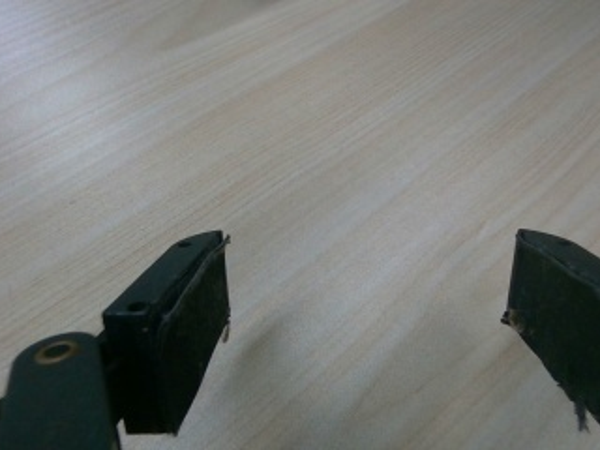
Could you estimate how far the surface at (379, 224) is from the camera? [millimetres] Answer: 136
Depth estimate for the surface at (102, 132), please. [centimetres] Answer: 17.0
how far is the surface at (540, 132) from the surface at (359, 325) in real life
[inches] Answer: 4.3
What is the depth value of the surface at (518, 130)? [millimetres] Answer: 154
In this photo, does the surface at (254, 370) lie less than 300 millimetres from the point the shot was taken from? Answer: Yes.
